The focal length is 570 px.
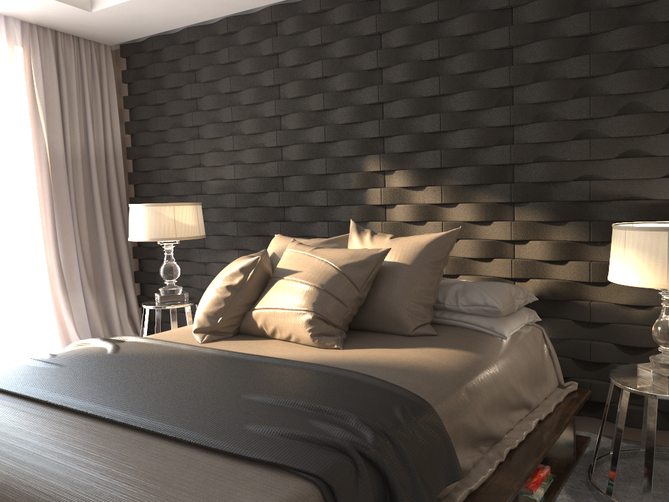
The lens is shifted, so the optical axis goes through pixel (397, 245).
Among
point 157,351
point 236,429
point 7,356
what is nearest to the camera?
point 236,429

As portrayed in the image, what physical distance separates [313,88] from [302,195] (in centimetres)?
68

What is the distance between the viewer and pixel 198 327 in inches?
101

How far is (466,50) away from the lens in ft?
10.1

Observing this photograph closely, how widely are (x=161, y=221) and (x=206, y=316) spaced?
1.15 m

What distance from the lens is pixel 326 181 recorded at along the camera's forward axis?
3645mm

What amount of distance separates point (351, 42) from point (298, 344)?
189 centimetres

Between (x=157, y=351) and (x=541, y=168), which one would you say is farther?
(x=541, y=168)

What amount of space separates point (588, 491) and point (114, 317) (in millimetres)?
3608

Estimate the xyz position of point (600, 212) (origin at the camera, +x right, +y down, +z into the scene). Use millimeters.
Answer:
(988, -159, 2807)

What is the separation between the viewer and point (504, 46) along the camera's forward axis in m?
2.95

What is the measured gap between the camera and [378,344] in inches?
94.6

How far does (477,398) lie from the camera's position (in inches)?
82.5

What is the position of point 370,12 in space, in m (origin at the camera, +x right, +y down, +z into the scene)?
(-0.16, -1.37, 3.37)

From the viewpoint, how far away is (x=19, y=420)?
177 centimetres

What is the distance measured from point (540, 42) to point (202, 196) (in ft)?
8.54

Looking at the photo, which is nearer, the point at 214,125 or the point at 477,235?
the point at 477,235

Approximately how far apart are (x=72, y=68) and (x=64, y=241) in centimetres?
129

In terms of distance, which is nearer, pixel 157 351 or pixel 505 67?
pixel 157 351

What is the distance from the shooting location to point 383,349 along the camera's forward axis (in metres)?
2.33

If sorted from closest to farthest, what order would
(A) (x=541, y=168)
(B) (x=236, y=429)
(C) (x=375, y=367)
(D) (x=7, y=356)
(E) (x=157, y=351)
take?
(B) (x=236, y=429), (C) (x=375, y=367), (E) (x=157, y=351), (A) (x=541, y=168), (D) (x=7, y=356)

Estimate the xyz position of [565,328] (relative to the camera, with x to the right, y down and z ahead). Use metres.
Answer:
(0.85, 0.42, 2.91)

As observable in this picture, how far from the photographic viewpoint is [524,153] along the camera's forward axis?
295cm
